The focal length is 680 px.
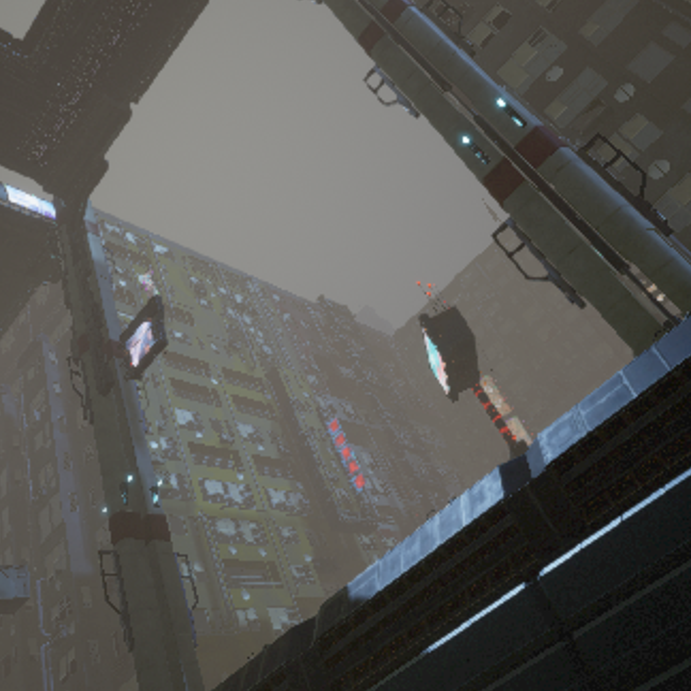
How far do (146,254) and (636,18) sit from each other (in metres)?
46.0

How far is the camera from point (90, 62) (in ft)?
98.8

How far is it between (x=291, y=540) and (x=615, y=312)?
123 ft

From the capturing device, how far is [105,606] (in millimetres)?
37519

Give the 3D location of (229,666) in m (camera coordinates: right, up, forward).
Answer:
(-6.59, -17.87, 38.60)

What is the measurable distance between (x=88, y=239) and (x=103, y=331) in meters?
6.44

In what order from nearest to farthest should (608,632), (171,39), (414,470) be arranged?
(608,632)
(171,39)
(414,470)

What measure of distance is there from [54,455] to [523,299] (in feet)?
182

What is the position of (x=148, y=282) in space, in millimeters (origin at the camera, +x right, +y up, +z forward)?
(-17201, 5517, 58239)

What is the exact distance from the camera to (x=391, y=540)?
189ft

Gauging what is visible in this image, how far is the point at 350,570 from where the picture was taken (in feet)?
175

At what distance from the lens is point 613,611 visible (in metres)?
10.0

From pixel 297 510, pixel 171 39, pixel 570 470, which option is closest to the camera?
pixel 570 470

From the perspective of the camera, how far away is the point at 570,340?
75.6m

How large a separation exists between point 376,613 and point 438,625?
4.65 feet

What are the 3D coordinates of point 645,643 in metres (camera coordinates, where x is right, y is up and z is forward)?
(4.04, -4.02, 9.62)

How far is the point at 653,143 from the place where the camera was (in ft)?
71.8

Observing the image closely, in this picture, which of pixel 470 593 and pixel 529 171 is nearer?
pixel 470 593

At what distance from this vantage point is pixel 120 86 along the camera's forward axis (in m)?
32.2

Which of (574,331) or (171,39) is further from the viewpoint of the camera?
(574,331)

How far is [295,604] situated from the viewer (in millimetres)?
44104

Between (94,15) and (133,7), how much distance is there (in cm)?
189
